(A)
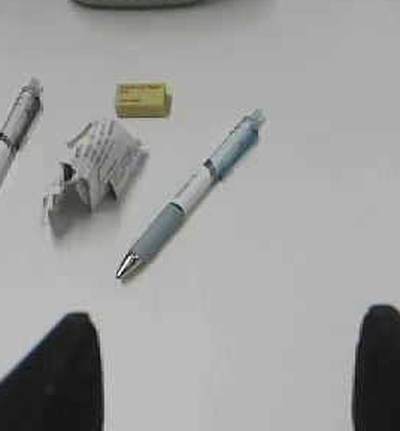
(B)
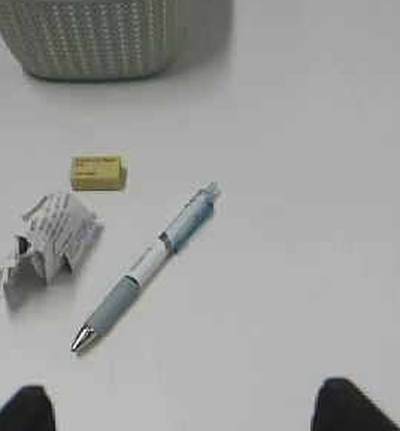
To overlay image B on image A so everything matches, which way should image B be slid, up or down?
up
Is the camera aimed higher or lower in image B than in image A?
higher
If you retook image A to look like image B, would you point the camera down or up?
up
